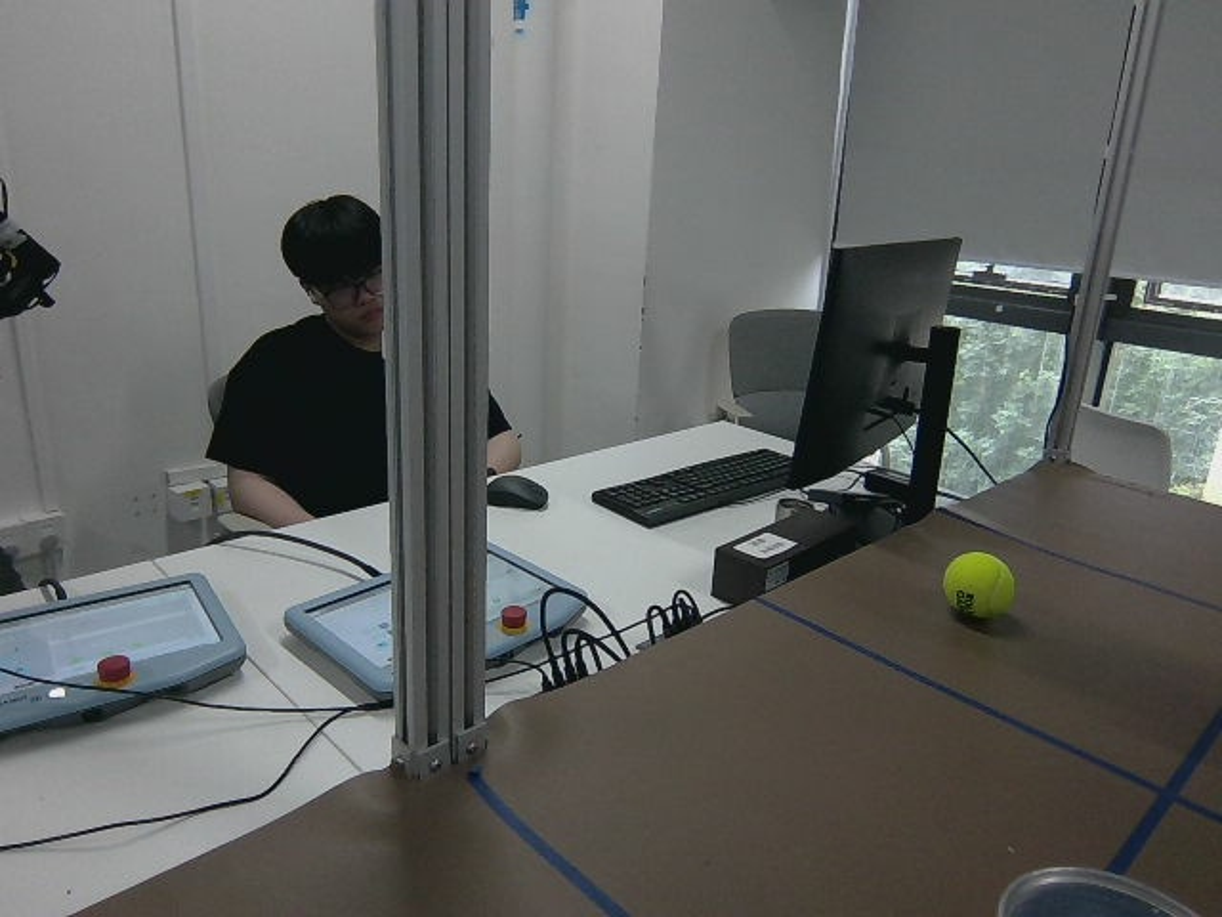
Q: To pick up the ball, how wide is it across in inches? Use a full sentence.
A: The width of the ball is 2.7 in.
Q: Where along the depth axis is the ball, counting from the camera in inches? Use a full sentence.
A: In this image, the depth of the ball is roughly 35.7 in.
